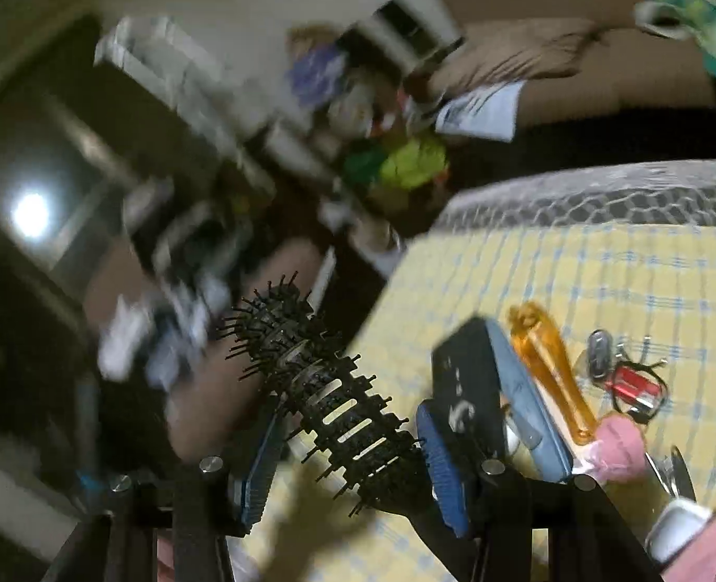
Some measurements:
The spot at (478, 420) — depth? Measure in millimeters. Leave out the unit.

219

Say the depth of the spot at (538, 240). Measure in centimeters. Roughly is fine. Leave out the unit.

32

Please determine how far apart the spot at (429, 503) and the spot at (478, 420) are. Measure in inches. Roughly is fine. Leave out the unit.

5

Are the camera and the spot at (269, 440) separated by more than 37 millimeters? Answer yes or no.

Yes.

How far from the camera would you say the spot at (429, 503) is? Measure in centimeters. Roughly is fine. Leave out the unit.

10

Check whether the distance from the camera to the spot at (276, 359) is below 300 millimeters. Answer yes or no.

Yes.

